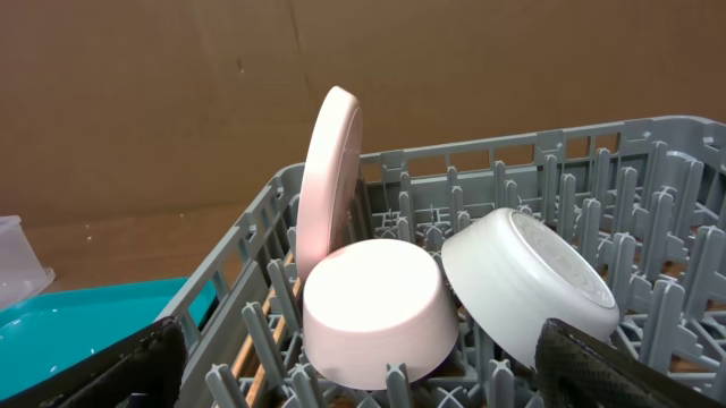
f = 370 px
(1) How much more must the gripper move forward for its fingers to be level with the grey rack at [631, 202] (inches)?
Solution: 10.4 in forward.
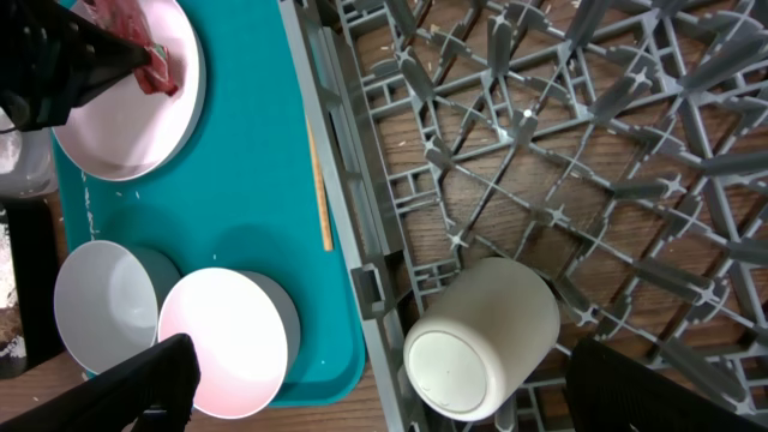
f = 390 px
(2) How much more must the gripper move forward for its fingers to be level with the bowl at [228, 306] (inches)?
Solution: 7.7 in forward.
